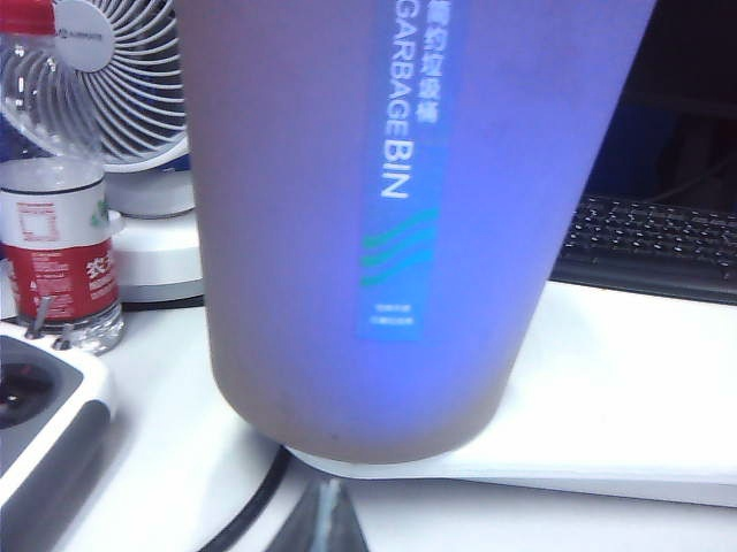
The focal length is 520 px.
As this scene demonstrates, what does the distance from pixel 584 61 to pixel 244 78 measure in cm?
10.1

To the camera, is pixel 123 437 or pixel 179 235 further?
pixel 179 235

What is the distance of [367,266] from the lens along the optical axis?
178 millimetres

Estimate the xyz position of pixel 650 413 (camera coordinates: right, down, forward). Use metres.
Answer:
(0.150, 0.075, 0.290)

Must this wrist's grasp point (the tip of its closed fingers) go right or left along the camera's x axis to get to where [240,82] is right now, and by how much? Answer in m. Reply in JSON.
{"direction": "left", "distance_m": 0.033}

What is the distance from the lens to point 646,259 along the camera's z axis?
1.447ft

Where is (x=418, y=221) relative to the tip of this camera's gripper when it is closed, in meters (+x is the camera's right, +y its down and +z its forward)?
(0.022, -0.056, 0.074)

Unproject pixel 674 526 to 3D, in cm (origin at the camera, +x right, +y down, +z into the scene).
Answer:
(16.2, 13.6, 28.7)

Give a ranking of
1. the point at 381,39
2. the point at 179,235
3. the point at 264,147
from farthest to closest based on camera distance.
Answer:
the point at 179,235 → the point at 264,147 → the point at 381,39

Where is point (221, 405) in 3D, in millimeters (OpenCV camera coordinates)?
(-98, 80, 327)

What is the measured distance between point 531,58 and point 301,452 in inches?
7.42

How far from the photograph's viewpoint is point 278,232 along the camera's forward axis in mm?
180

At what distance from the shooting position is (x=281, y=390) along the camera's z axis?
0.716 feet

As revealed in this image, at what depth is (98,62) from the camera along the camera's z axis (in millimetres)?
363

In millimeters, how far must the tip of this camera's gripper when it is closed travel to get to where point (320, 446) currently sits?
139

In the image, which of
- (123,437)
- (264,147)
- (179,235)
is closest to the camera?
(264,147)

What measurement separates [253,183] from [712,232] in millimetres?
474

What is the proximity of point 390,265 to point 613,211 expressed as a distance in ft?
1.312

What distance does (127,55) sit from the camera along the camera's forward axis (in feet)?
1.185

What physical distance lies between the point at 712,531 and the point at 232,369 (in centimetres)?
27.1

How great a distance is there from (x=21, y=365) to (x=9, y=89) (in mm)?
144

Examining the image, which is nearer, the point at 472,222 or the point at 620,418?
the point at 472,222

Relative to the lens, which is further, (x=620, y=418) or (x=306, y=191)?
(x=620, y=418)

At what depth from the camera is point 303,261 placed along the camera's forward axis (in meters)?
0.182

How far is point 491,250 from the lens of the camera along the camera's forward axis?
0.597 feet

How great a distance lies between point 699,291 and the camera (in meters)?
0.433

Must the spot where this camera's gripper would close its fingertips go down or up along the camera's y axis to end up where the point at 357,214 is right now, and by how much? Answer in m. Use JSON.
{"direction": "up", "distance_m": 0.058}
